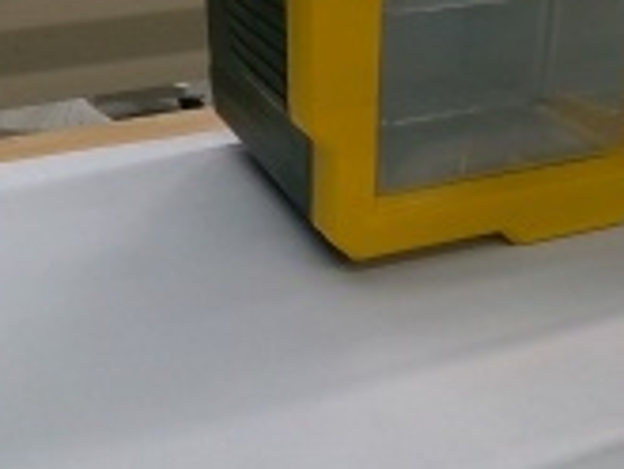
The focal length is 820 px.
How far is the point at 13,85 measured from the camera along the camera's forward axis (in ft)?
4.469

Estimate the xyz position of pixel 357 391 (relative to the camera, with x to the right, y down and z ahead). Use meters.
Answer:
(0.013, 0.046, 0.240)

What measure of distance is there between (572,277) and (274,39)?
13.5cm

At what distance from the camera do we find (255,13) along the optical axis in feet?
1.022

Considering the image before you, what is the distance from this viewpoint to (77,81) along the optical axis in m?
1.406

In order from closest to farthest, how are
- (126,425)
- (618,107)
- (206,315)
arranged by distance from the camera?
(126,425)
(206,315)
(618,107)

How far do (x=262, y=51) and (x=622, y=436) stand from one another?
18.0 cm

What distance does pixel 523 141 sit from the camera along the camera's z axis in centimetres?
31.5

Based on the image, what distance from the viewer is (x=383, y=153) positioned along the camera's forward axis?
0.955 feet

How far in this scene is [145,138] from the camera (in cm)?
48.6

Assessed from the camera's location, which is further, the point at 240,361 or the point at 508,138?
the point at 508,138

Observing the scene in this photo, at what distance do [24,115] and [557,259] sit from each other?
1.224 m

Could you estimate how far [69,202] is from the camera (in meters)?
0.357

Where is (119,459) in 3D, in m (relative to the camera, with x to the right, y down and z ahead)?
(-0.052, 0.060, 0.213)

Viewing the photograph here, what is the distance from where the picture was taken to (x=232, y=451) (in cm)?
21.7

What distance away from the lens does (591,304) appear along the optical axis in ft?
0.924

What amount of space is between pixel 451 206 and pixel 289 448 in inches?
4.63

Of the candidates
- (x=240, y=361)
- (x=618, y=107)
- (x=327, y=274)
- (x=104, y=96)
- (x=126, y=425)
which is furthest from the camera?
(x=104, y=96)

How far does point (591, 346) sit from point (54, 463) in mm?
164

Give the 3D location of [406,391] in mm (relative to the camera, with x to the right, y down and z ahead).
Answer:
(27, 46, 240)

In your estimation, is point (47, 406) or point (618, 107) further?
point (618, 107)

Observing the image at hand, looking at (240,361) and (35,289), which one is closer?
(240,361)

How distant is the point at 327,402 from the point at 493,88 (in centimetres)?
13.2
